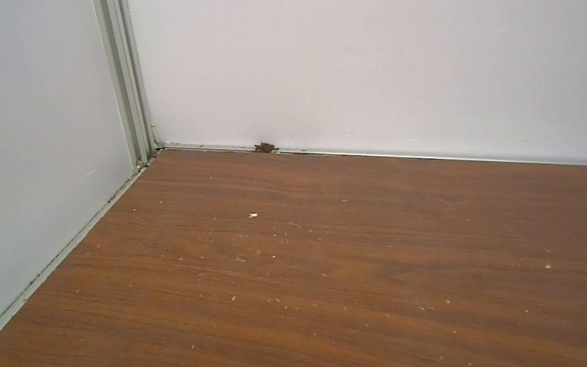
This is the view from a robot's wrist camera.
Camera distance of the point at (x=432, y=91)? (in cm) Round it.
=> about 47 centimeters
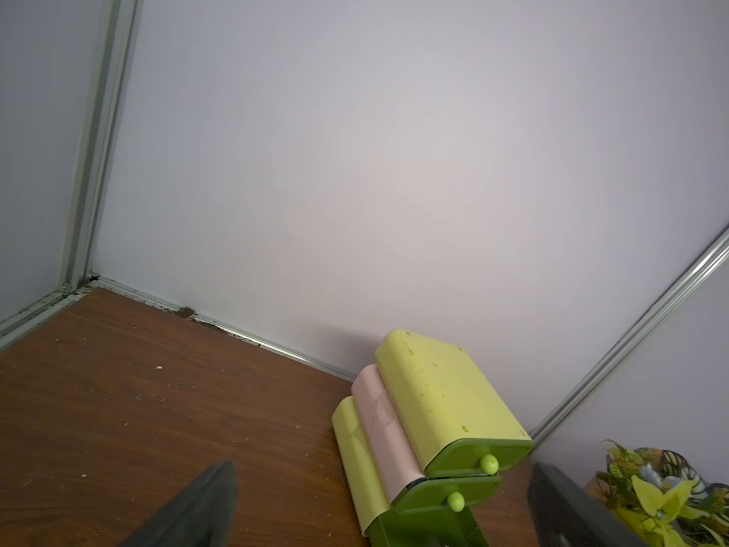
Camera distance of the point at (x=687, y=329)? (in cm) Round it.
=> about 69 centimeters
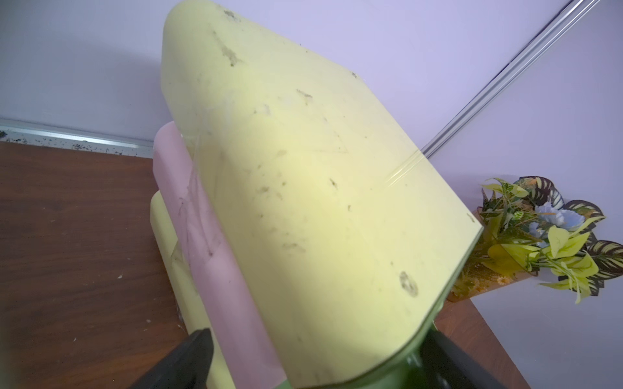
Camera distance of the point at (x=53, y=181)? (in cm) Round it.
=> about 24 centimeters
